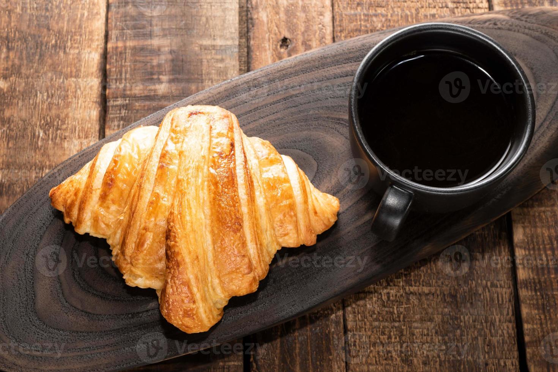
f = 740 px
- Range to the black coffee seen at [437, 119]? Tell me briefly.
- Roughly 358 millimetres from the viewpoint.
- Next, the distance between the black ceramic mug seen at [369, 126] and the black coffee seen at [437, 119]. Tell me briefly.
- ~33 millimetres
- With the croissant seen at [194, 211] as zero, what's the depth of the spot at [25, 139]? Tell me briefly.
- Around 82 millimetres deeper.
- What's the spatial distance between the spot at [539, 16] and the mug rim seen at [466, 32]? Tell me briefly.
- Approximately 78 millimetres.
